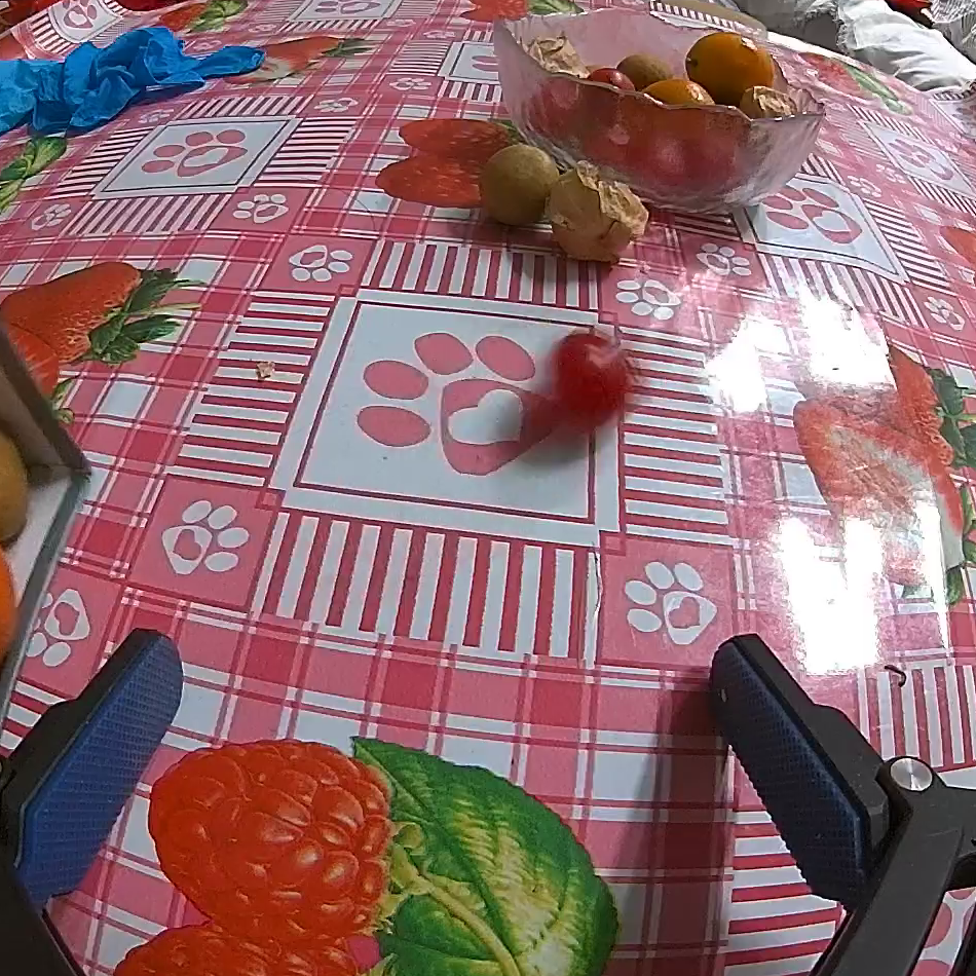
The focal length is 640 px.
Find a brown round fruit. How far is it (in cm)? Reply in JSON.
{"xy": [519, 177], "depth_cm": 17.7}
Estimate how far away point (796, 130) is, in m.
0.166
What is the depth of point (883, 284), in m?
0.187
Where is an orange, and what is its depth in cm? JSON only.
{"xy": [724, 61], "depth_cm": 19.9}
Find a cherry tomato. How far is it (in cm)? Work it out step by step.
Location: (588, 362)
Endpoints: (570, 334), (611, 416)
Size in the image = sqrt((611 - 570)^2 + (416 - 334)^2) = 92 px
True size: about 2.1 cm
Distance = focal length * true size / size in the image = 640 * 2.1 / 92 = 14.6 cm
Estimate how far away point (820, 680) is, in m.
0.108
